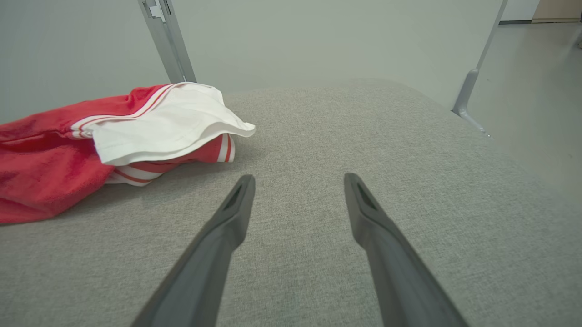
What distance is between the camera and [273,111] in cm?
32.9

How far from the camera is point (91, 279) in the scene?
0.154 m

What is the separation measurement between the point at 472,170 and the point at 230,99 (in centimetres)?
34.7

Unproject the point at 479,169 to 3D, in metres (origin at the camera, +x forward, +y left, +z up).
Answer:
(0.226, -0.197, -0.007)

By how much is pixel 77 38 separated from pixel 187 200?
682 millimetres

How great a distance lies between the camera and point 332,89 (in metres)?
0.393

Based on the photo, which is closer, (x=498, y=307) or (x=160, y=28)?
(x=498, y=307)

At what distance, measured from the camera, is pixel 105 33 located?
55.8 cm

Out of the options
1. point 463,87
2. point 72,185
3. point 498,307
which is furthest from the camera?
point 463,87

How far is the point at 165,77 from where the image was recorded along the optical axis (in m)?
0.653

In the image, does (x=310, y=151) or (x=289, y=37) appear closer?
(x=310, y=151)

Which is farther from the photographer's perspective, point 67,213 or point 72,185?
point 67,213

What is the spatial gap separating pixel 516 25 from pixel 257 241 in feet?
15.115

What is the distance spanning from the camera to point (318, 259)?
6.35 inches

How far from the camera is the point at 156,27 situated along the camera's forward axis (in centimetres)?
57.6

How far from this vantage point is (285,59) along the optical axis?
2.240ft

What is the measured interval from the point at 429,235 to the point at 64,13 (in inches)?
33.99

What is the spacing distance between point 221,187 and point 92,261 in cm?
11.1

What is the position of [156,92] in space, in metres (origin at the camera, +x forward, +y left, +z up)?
(0.250, 0.151, 0.080)

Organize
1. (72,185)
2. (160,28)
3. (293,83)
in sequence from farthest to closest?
(293,83), (160,28), (72,185)

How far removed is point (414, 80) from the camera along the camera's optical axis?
0.787 meters

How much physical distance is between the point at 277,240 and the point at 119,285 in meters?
0.114

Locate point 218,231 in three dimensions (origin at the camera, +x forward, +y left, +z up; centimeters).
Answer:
(7.6, 2.4, -2.4)
